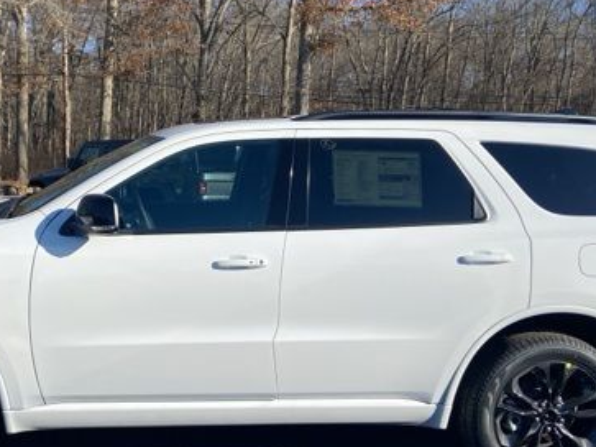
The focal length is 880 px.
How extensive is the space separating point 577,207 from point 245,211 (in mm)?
1658

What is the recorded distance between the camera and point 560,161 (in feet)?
15.1

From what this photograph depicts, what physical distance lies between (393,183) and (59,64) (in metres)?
45.5

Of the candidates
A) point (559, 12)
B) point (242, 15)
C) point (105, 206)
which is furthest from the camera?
point (559, 12)

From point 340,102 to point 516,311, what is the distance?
3829 cm

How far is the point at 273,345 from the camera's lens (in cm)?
414

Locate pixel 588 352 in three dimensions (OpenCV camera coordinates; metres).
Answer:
(1.41, 0.63, 4.41)

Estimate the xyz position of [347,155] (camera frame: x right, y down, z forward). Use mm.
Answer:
(240, -337, 4394)

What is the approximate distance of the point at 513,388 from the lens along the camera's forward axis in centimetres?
438

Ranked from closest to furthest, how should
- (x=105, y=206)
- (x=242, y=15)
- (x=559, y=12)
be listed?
(x=105, y=206) < (x=242, y=15) < (x=559, y=12)

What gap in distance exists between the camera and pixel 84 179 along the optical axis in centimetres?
423

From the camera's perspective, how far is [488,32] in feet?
175

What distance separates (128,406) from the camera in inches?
161

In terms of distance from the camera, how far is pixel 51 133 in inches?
2374

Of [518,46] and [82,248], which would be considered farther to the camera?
[518,46]

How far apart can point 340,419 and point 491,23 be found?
50.0m

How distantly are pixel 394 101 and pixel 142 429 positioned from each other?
48.3 metres

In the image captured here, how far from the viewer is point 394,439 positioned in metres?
5.07

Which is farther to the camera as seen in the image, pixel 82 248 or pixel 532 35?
pixel 532 35

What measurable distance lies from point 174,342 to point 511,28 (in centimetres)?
5192

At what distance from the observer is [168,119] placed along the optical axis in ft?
194

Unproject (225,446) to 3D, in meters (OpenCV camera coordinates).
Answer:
(-0.40, 1.23, 4.80)

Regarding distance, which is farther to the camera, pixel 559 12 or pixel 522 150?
pixel 559 12
